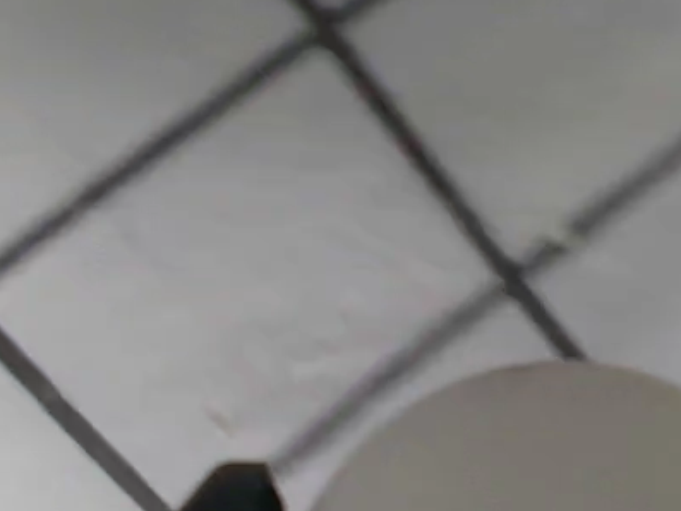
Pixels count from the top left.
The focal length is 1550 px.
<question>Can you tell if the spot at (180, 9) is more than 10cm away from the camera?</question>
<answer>Yes</answer>
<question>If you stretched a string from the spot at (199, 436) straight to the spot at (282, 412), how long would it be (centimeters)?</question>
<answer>About 0.9cm</answer>
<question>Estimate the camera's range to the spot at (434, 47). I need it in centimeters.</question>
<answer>About 15.2cm</answer>
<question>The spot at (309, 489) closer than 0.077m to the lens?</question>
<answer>No</answer>
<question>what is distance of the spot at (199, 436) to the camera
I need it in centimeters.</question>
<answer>About 16.0cm</answer>
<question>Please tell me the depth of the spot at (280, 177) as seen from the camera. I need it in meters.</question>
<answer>About 0.154m</answer>
